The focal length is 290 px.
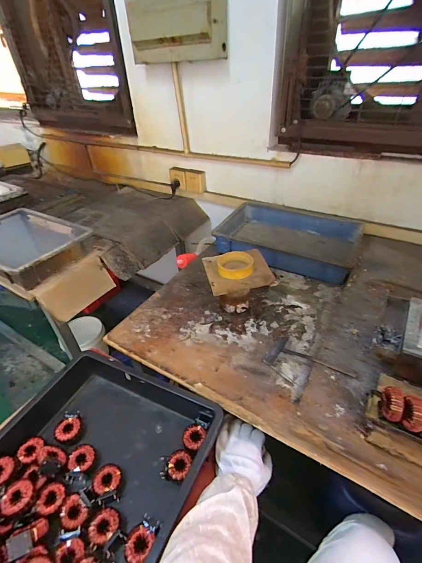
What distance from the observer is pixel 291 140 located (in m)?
1.022

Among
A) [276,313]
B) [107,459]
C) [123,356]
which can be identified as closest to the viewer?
[107,459]

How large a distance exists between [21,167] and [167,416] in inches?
69.37

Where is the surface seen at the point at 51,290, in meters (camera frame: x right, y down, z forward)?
(-0.479, 0.028, 0.867)

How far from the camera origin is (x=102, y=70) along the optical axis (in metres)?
1.535

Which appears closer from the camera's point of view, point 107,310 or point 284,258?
point 284,258

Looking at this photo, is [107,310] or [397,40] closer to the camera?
[397,40]

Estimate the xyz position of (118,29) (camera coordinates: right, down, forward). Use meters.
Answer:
(-0.350, -0.948, 1.088)

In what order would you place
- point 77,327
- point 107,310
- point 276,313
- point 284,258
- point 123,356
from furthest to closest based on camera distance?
point 107,310, point 77,327, point 284,258, point 276,313, point 123,356

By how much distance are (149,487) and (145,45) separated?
130.5cm

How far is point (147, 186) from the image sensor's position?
1.481 m

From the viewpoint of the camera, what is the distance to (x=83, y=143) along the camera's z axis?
1.576 m

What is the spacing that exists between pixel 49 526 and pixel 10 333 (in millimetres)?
1333

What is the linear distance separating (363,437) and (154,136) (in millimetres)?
1311

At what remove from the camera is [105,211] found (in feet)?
4.123

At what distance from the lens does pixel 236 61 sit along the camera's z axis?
969 mm

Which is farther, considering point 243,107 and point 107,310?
point 107,310

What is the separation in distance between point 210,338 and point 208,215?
0.799m

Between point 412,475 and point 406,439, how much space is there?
1.92 inches

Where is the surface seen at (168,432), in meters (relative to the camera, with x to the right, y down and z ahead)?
(-0.086, 0.306, 0.584)

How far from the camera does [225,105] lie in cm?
107.4

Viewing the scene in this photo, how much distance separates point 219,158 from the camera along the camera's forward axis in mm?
1208

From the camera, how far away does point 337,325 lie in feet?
2.243
